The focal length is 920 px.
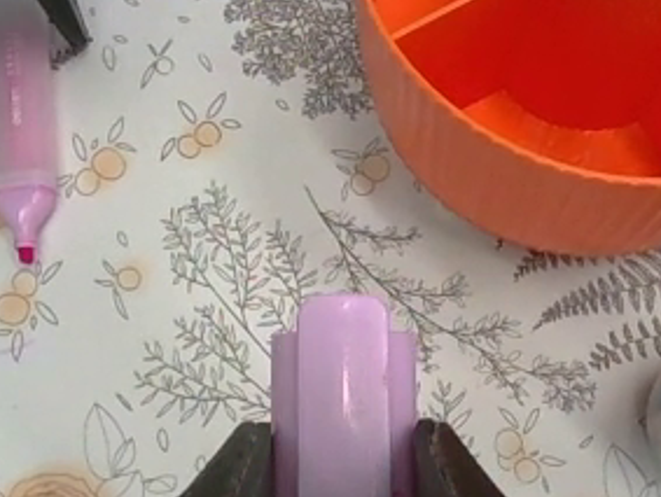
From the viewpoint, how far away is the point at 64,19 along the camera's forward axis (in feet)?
1.045

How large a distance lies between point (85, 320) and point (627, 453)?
0.614 ft

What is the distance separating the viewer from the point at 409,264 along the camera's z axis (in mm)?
314

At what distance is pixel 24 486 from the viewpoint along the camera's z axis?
0.302m

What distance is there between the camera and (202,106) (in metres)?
0.335

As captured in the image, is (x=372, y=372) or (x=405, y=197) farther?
(x=405, y=197)

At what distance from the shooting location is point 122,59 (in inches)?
13.48

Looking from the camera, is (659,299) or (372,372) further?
(659,299)

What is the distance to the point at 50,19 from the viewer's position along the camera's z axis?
0.318 metres

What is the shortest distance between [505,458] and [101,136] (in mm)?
181

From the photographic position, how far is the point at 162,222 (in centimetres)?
32.4

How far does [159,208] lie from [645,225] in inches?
6.51

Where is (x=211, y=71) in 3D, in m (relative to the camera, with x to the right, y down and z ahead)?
(-0.043, -0.063, 0.339)

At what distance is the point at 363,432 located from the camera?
5.38 inches

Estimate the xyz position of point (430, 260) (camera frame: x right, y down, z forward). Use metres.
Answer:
(0.034, 0.004, 0.314)

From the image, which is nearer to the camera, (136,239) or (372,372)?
(372,372)

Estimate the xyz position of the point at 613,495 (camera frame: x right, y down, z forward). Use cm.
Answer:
(9.1, 8.0, 28.8)

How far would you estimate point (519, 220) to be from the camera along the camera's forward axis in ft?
0.867

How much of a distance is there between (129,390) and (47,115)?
103 mm

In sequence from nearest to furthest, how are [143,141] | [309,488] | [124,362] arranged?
[309,488] → [124,362] → [143,141]

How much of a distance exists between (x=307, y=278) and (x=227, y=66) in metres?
0.085

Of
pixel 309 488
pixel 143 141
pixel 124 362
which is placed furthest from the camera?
pixel 143 141

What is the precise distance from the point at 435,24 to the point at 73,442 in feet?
0.589
